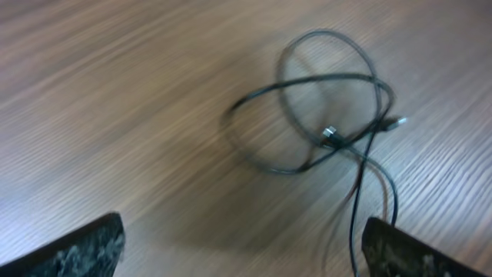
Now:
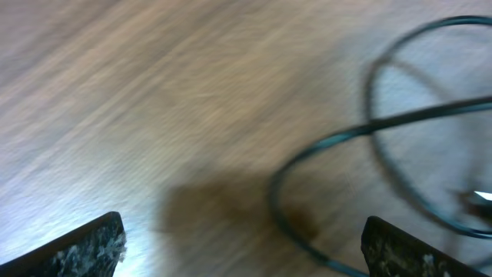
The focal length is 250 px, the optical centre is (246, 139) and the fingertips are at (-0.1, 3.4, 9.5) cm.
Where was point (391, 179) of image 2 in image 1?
[286, 115]
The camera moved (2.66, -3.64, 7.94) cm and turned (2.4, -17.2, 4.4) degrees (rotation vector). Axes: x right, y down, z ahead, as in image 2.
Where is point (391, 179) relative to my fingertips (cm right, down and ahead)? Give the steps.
In image 1: (286, 115)
Lens distortion: small
Corrected for the turn = (286, 115) rotated by (-2.4, 17.2, -4.4) degrees = (367, 117)
Shift in y = 117 - 179 = -62 px
Pixels from centre = 117 - 139 = -22 px
Depth = (focal length * move down - pixels from centre * move ahead) / shift = (250 * (-3.64) - (-22) * 7.94) / (-62) = (-910 - (-174.68)) / (-62) = -735.32 / (-62) = 11.9 cm
Right of the camera = (x - centre x) * depth / focal length = (391 - 246) * 11.9 / 250 = 6.9 cm
Down from the camera = (y - centre y) * depth / focal length = (179 - 139) * 11.9 / 250 = 1.9 cm
From the fingertips = (right, down, depth) - fingertips = (6.9, 1.9, 11.9) - (-0.1, 3.4, 9.5) = (7.0, -1.5, 2.4) cm
If I closed now, would that point be between the fingertips? no
